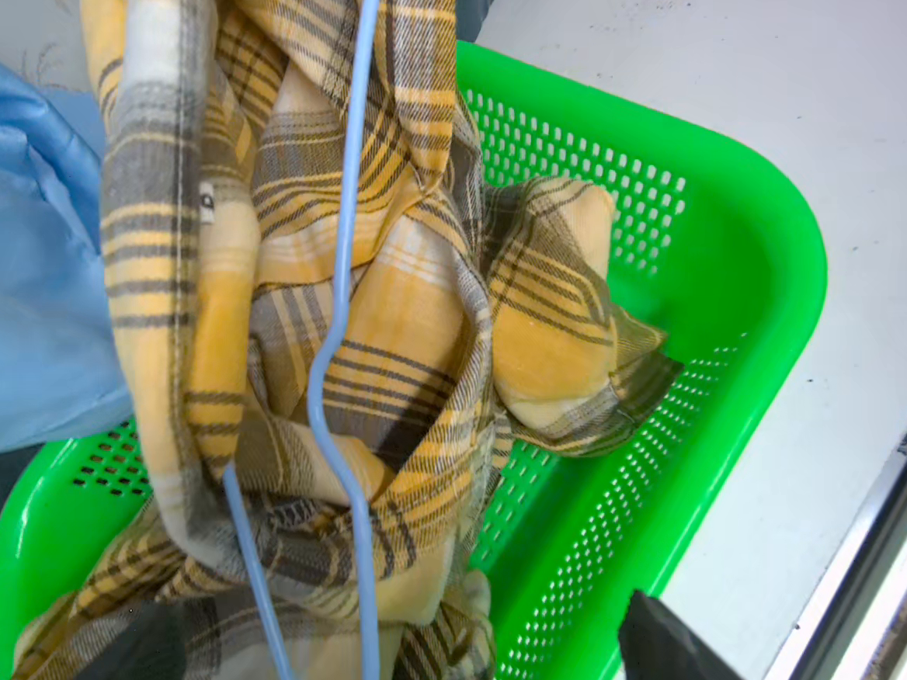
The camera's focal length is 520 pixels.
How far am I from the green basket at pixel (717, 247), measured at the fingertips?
About 0.230m.
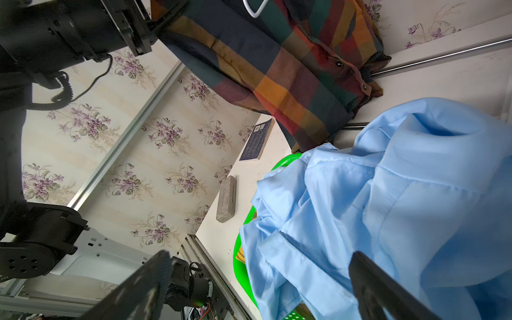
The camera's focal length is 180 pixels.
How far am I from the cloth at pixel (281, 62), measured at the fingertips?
About 0.301m.
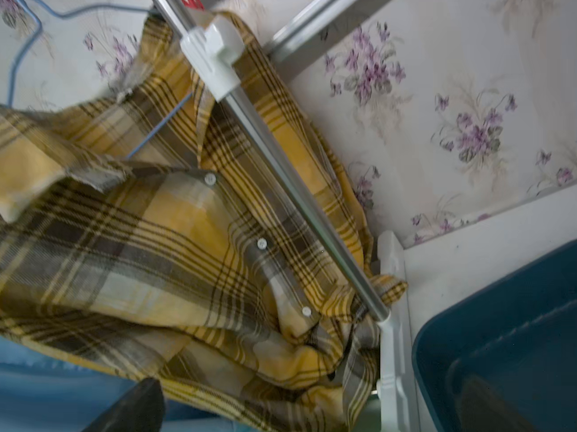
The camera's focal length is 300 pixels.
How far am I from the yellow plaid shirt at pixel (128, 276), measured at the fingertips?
About 0.229m.
